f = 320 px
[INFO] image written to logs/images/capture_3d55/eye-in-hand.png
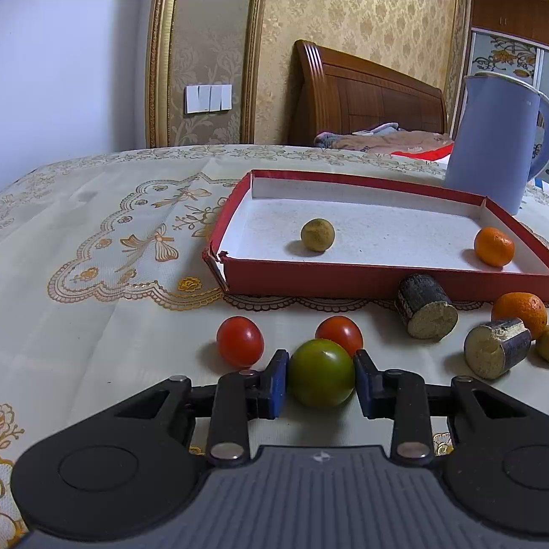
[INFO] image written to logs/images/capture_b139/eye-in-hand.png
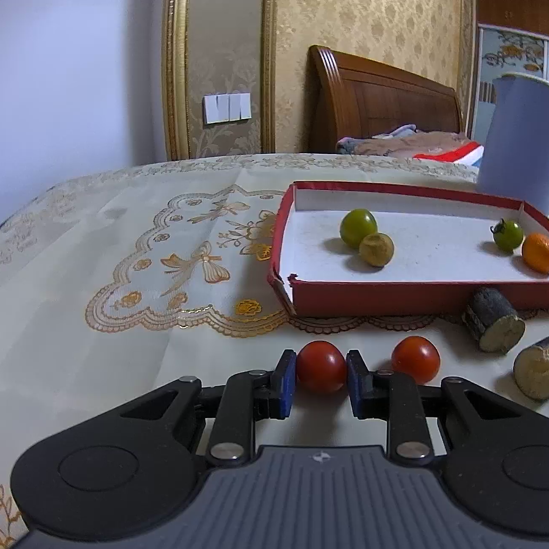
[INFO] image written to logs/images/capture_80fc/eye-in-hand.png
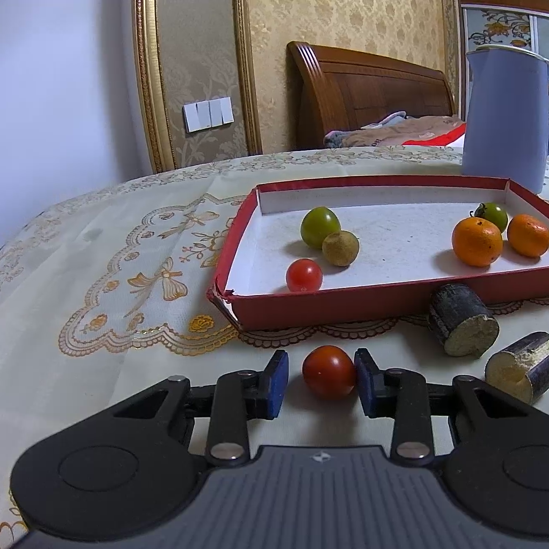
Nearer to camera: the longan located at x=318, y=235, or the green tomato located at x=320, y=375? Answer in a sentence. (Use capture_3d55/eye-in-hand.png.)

Out of the longan located at x=318, y=235 and the green tomato located at x=320, y=375, closest to the camera is the green tomato.

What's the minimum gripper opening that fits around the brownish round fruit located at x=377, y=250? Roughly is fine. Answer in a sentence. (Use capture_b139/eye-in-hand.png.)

The real width of the brownish round fruit located at x=377, y=250 is roughly 3 centimetres.

